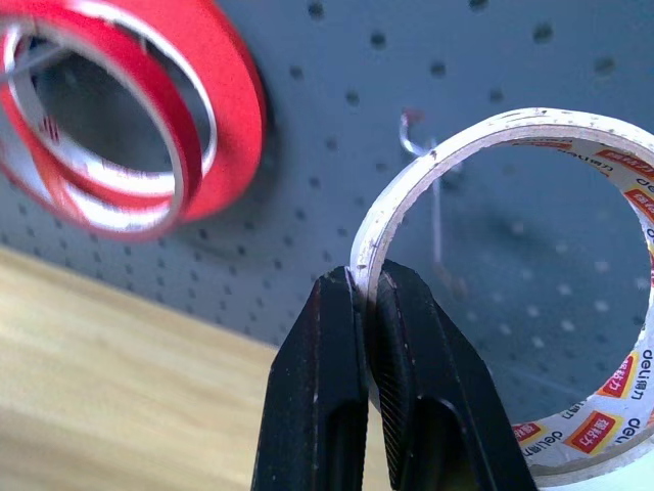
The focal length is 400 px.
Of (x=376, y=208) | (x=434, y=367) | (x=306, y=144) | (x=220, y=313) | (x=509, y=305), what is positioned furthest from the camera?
(x=220, y=313)

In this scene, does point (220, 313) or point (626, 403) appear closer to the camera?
point (626, 403)

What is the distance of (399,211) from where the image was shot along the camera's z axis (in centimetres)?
8.3

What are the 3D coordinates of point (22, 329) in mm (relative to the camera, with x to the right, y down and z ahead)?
(-210, 62, 282)

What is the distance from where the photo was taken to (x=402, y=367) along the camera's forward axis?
0.065m

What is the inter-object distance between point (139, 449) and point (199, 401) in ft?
0.155

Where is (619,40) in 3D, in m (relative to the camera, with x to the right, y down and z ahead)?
(0.108, -0.072, 0.143)

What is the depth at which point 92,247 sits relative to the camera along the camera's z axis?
11.50 inches

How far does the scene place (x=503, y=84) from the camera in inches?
6.32

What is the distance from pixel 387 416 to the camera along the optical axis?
0.072 metres

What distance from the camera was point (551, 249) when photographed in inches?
7.87

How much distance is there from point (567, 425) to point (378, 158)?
12.9 cm

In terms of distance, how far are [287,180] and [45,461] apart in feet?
0.743

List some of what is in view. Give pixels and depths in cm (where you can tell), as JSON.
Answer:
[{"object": "bare hook", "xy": [406, 139]}, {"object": "tape", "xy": [530, 287], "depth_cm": 21.9}]

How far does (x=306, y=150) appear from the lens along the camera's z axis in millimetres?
194

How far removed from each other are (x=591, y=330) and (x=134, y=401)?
29.6cm

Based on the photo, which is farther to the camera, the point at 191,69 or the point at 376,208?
the point at 191,69

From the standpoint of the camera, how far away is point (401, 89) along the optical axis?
0.557 feet
